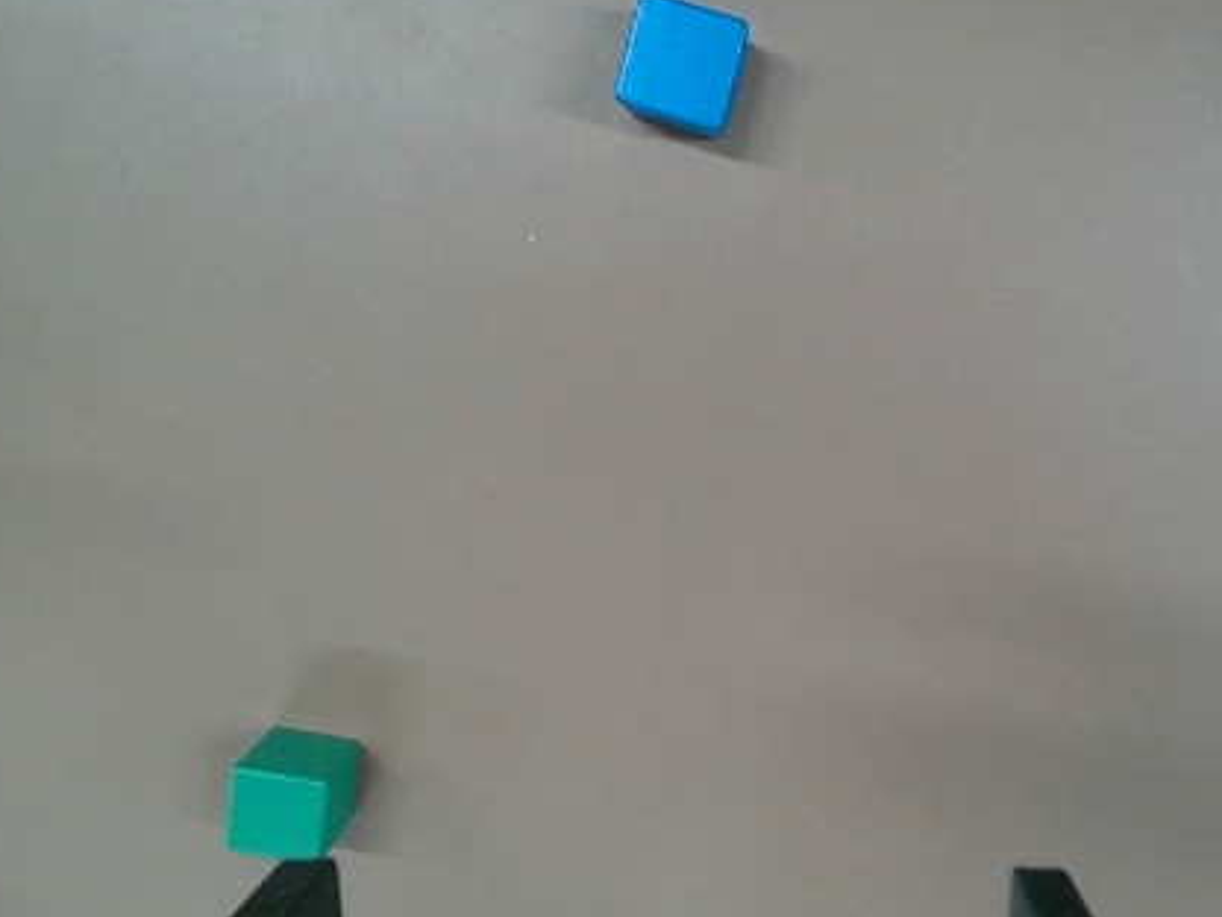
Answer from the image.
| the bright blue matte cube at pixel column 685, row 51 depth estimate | 506 mm |
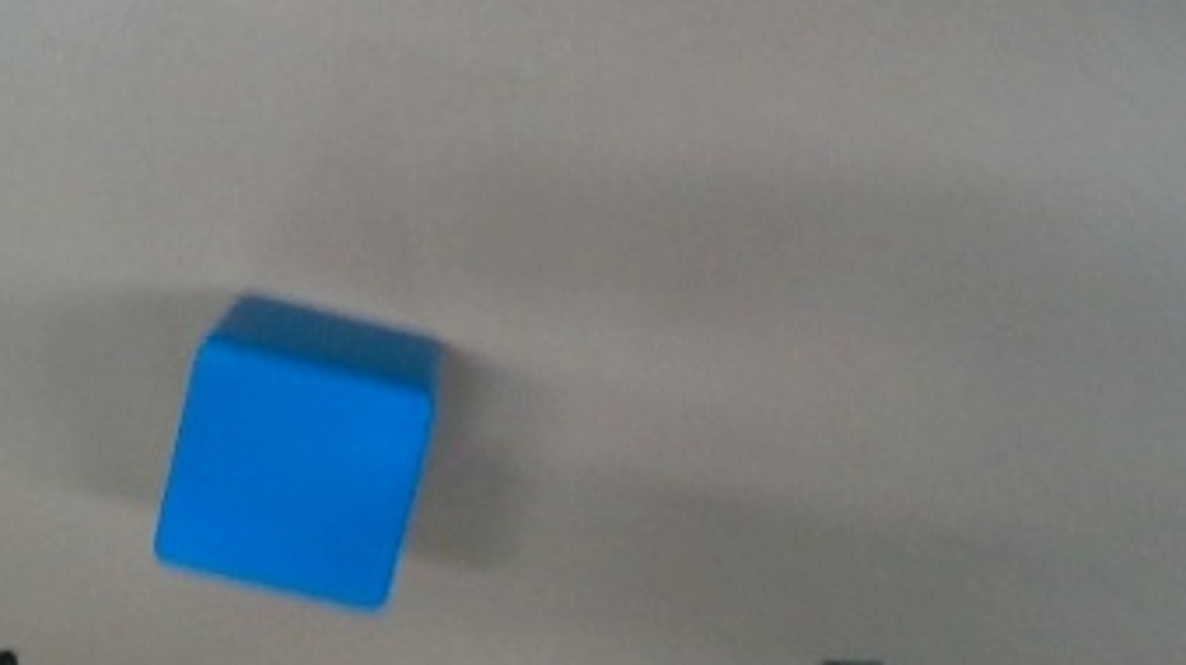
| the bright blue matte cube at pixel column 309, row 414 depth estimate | 282 mm |
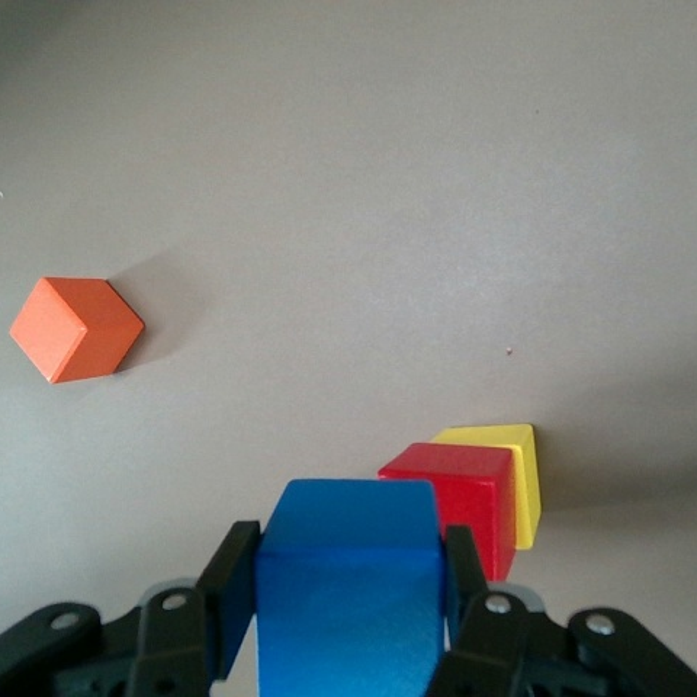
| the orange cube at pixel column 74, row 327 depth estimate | 347 mm |
